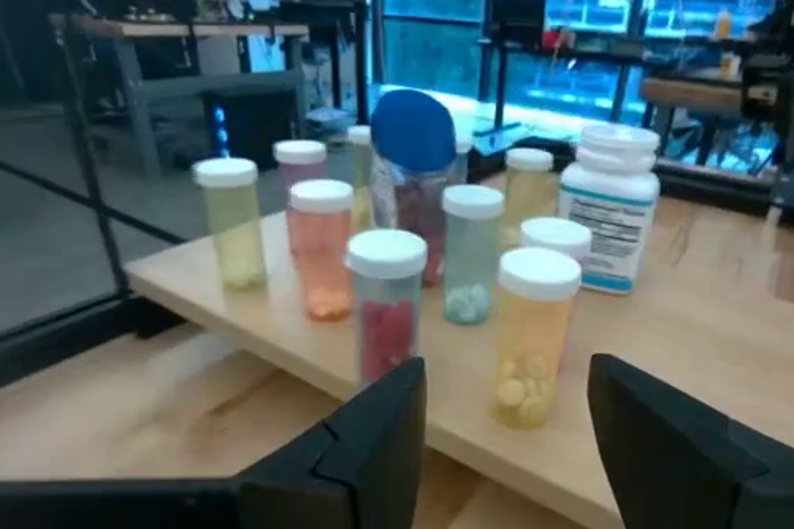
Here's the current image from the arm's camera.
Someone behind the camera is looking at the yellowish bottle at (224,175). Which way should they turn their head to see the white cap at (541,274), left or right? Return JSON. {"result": "right"}
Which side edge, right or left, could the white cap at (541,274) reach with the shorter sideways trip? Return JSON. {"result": "right"}
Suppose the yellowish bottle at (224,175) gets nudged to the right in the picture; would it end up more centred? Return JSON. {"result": "yes"}
